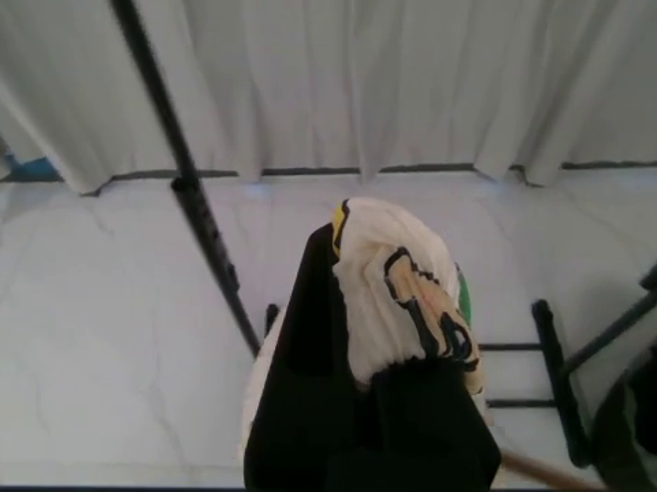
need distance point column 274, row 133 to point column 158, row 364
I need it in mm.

~777 millimetres

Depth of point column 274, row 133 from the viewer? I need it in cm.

~141.6 centimetres

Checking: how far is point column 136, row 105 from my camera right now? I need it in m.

~1.323 metres

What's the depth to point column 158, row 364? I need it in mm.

~1167 millimetres

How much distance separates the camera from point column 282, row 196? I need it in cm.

~147.7 centimetres

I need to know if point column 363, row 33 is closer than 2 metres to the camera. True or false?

true

